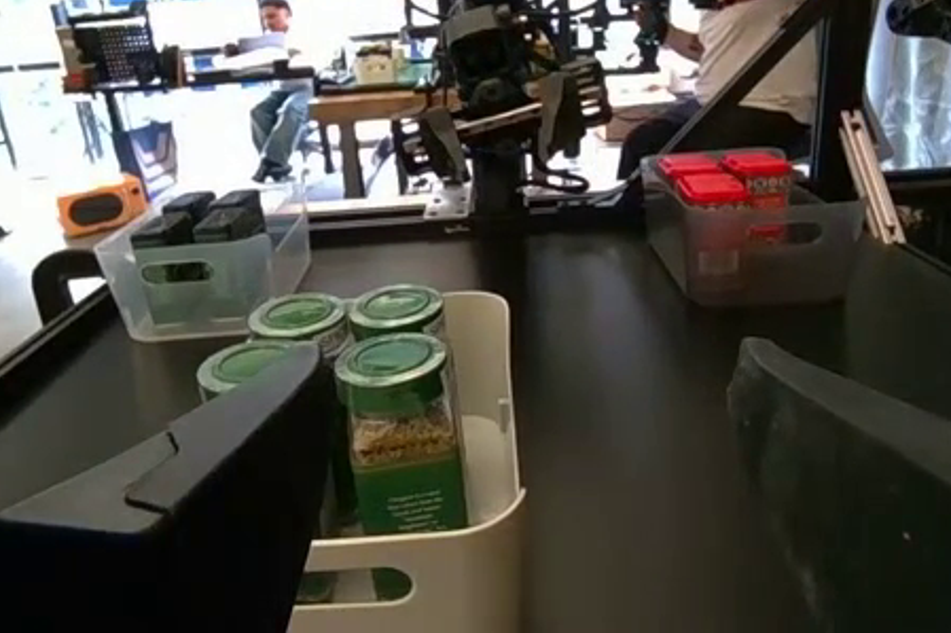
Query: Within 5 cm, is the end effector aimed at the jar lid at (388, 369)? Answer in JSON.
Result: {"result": false}
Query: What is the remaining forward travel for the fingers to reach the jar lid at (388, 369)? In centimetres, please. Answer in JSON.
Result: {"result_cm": 13.4}
